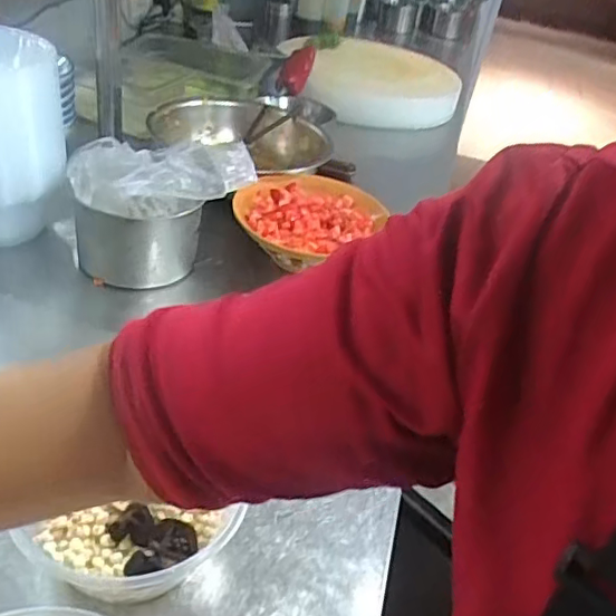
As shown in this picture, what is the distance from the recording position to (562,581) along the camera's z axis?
0.694ft

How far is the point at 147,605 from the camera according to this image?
18.54 inches

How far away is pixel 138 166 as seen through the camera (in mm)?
633

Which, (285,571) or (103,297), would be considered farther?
(103,297)

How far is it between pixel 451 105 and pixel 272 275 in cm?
78.3

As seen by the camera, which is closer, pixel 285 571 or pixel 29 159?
pixel 285 571

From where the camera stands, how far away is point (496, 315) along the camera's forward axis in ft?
0.720

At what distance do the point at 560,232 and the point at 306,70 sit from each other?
1.159m

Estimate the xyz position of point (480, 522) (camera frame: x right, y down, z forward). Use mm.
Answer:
(62, 77, 236)

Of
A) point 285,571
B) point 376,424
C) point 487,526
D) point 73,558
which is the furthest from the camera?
point 285,571

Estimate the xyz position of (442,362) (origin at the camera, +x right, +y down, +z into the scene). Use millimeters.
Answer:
(49, 20, 237)

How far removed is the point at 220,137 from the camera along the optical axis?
1068mm

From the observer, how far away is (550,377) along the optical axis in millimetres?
222

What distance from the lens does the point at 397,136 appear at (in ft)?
4.399

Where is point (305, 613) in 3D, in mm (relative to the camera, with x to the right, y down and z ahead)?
(-2, 227, 488)

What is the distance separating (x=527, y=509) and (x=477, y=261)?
8.7 centimetres

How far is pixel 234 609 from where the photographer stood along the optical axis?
0.483 m

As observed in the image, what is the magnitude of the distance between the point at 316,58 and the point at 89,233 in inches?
31.27

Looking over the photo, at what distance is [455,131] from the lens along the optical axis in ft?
4.813

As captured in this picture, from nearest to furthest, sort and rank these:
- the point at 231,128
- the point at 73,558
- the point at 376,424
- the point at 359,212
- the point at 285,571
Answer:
the point at 376,424
the point at 73,558
the point at 285,571
the point at 359,212
the point at 231,128

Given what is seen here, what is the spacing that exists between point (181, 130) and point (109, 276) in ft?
1.303

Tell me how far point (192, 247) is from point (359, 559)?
403mm

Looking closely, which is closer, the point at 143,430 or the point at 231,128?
the point at 143,430
